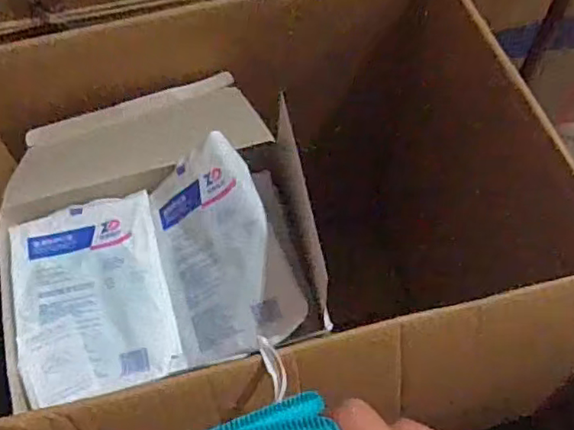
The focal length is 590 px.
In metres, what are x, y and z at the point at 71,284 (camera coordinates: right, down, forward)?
(-0.191, 0.062, 0.510)

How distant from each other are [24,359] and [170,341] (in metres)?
0.122

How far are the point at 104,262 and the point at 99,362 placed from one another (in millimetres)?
90

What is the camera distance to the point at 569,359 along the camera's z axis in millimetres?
553

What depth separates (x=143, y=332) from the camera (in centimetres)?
50.0

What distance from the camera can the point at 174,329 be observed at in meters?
0.509

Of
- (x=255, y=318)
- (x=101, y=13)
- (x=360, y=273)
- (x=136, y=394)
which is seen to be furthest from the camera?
(x=360, y=273)

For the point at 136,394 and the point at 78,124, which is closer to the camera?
the point at 136,394

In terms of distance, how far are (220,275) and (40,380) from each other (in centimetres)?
17.3

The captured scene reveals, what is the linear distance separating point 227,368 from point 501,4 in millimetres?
602

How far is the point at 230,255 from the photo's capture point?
0.508m

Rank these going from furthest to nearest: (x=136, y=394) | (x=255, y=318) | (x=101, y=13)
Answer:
(x=101, y=13)
(x=255, y=318)
(x=136, y=394)

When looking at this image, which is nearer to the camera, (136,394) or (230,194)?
(136,394)

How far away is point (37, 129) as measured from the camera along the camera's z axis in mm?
679

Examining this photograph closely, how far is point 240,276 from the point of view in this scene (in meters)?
0.501

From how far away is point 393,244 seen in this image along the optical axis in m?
0.759

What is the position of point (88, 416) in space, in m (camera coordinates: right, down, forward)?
(-0.150, 0.152, 0.431)

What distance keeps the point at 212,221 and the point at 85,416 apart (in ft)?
0.629

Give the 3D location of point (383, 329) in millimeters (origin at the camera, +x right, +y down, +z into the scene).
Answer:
(75, 90, 468)

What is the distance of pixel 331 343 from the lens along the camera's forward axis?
464 millimetres

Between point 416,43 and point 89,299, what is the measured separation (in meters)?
0.475

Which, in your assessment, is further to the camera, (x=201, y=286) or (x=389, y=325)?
(x=201, y=286)

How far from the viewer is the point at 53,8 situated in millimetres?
651
